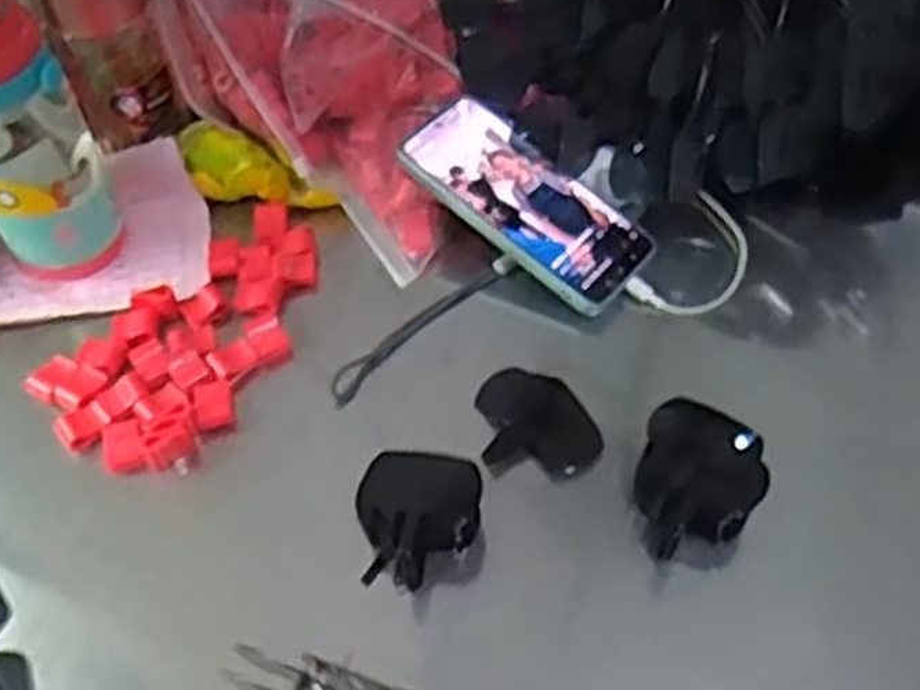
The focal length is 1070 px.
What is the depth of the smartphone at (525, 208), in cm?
66.0
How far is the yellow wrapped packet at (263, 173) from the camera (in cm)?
69.9
